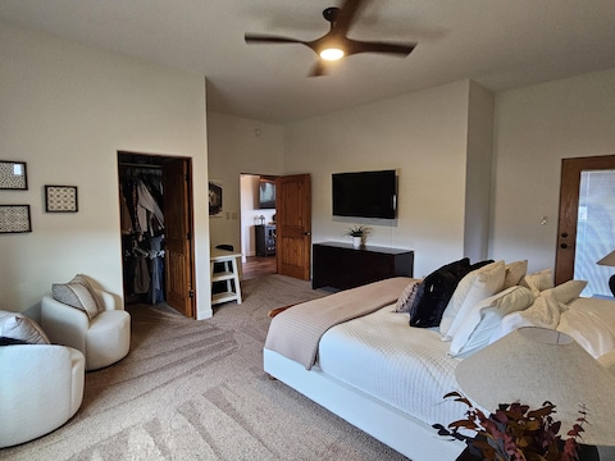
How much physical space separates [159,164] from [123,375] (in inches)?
116

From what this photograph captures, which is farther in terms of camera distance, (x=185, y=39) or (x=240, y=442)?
(x=185, y=39)

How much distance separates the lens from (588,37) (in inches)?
124

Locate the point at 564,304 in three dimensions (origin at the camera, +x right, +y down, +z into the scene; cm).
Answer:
(175, 50, 233)

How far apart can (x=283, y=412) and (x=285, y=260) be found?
14.5 ft

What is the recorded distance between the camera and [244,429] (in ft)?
7.12

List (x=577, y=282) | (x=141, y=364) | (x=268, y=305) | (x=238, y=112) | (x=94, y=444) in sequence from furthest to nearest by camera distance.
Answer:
(x=238, y=112) > (x=268, y=305) > (x=141, y=364) > (x=577, y=282) > (x=94, y=444)

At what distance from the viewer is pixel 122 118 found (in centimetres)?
345

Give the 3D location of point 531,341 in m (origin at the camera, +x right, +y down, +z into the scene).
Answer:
(0.59, 0.29, 0.90)

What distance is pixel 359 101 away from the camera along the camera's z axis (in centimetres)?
516

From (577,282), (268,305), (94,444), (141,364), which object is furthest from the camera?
(268,305)

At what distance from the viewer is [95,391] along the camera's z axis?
2578mm

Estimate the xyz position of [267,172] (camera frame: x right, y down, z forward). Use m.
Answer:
(-0.78, -1.12, 6.47)

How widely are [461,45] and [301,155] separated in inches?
137

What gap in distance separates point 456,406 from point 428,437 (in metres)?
0.29

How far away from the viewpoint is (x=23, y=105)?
2883 mm

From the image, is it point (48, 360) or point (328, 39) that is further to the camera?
point (328, 39)

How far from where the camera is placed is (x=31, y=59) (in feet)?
9.59

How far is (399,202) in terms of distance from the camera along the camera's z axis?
5065mm

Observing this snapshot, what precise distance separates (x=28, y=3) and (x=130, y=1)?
0.78m

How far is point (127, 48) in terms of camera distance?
10.8 ft

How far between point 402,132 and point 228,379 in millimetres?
3950

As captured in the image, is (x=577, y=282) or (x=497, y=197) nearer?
(x=577, y=282)
